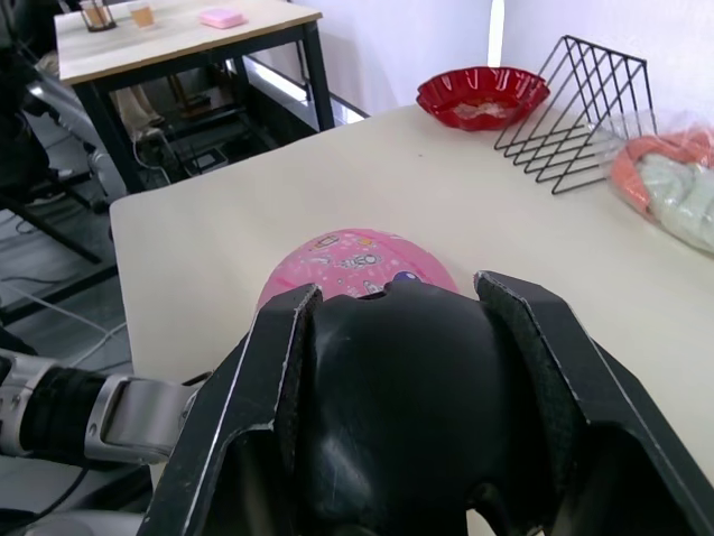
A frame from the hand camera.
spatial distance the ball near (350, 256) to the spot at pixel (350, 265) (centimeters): 1
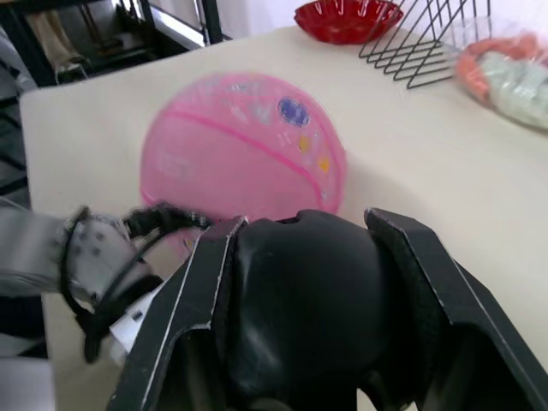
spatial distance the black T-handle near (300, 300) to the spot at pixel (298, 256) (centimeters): 1
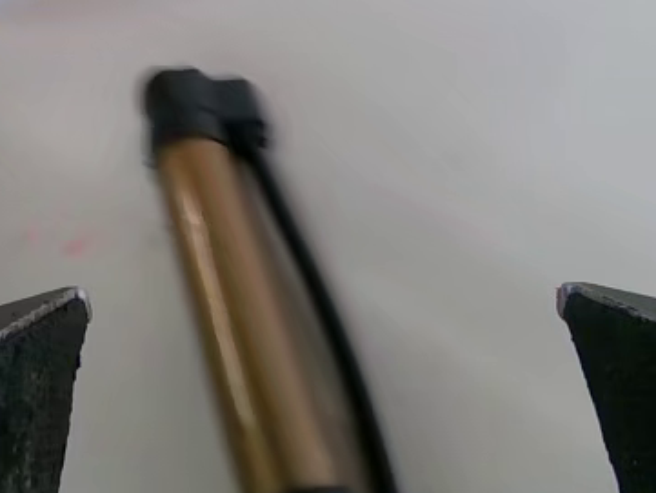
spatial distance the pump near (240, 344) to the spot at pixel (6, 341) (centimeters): 13
